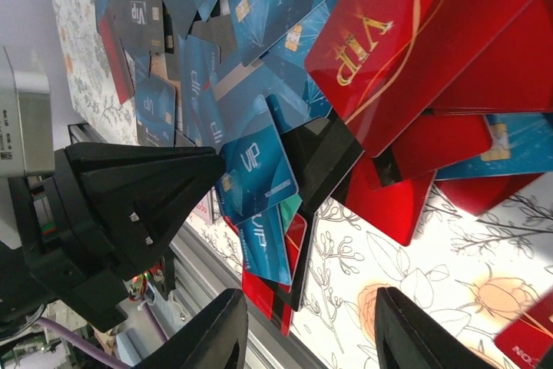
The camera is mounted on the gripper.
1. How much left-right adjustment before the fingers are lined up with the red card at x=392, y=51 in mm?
right by 25
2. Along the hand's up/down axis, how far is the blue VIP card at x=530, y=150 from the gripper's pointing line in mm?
up by 41
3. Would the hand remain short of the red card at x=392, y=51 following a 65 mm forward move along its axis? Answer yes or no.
no
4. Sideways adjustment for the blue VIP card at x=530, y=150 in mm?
right by 61
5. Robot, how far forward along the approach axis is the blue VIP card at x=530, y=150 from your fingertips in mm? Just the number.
20
